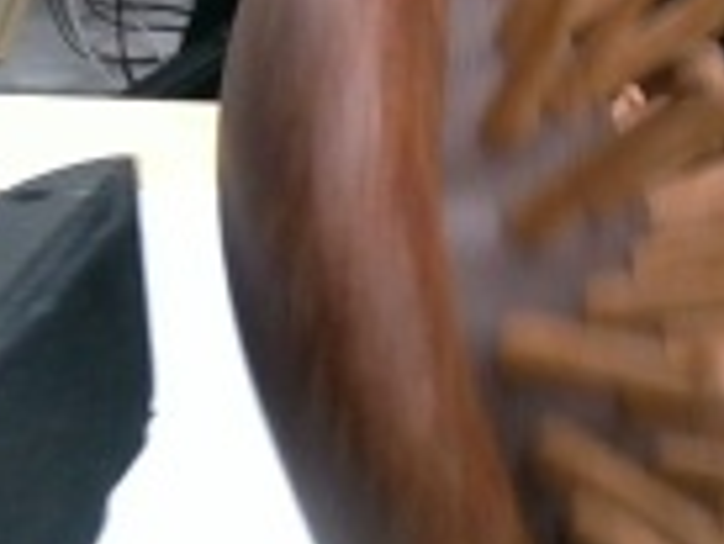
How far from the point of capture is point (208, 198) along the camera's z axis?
526 millimetres

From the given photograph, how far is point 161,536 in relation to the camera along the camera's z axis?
364 millimetres

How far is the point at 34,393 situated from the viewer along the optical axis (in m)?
0.075

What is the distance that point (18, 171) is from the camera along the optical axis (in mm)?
499

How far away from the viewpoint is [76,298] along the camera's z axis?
0.264ft
